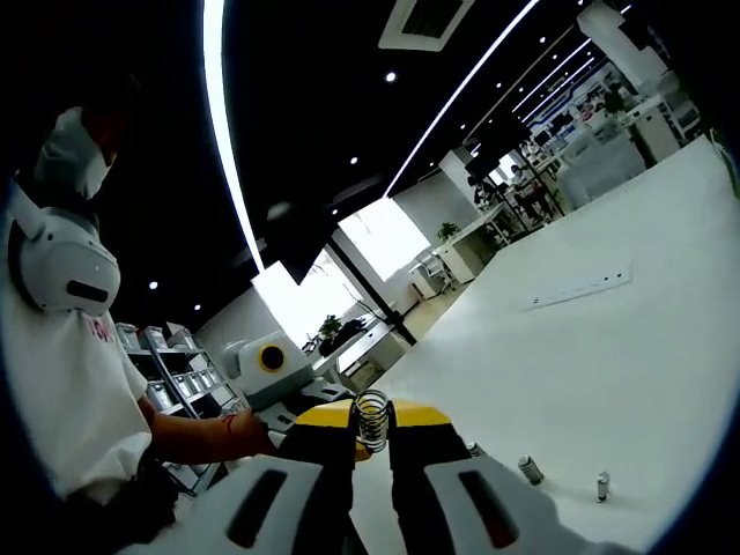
- If I drew a straight line from the surface at column 467, row 239 to the surface at column 224, row 119, how long would it be, in meters? Tell me briefly.
- Close to 3.82 m.
- Distance of the surface at column 489, row 171 from the lens, in meters? Tell me briefly.
- Roughly 3.10 m from the viewpoint.
- how far away is the surface at column 473, row 169 from the camera in this shot
In meters, please. Tell me briefly.
- Approximately 3.28 m.
